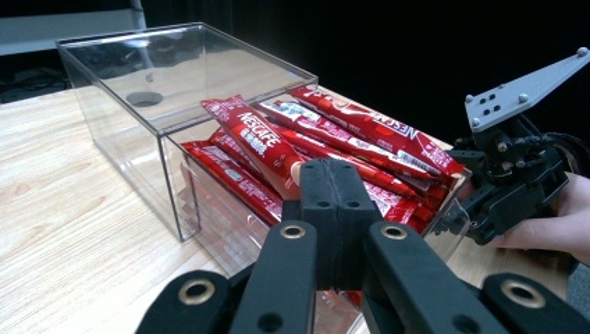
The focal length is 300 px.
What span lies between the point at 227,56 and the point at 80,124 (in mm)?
200

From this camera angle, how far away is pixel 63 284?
21.6 centimetres

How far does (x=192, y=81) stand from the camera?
15.15 inches

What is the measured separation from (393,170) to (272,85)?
0.164m

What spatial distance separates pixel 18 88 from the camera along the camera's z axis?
4.944ft

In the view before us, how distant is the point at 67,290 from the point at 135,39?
23.6 cm

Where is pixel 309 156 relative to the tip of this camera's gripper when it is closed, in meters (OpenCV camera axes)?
(0.001, -0.015, 0.101)

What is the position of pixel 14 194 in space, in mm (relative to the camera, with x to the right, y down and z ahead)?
(-255, 24, 273)

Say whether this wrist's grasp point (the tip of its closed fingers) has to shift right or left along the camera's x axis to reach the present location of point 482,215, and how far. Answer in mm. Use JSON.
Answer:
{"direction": "right", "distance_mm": 137}

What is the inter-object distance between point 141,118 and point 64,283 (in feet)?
0.444

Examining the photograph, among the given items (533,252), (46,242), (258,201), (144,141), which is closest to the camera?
(258,201)

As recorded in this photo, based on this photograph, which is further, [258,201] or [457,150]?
[457,150]

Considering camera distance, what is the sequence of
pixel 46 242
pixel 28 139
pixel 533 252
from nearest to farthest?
pixel 46 242
pixel 533 252
pixel 28 139

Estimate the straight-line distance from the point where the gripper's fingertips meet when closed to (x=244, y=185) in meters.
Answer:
0.078

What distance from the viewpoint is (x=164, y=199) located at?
23.1 centimetres

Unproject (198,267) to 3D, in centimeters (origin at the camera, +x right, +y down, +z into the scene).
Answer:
(-7.7, 8.0, 23.9)

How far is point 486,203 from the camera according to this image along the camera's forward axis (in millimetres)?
239

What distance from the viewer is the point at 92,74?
23.4 centimetres

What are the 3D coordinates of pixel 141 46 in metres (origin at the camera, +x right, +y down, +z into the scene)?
(-0.161, -0.126, 0.313)

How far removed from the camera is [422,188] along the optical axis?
0.200m

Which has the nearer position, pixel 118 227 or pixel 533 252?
pixel 118 227

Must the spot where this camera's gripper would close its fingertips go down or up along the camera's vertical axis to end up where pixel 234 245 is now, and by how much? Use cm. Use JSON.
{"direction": "down", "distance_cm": 4.5}

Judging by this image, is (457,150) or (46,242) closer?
(46,242)

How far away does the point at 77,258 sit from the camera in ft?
0.763

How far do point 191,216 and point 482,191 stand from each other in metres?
0.239

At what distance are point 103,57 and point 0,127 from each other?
171 mm

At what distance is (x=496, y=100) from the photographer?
0.232 metres
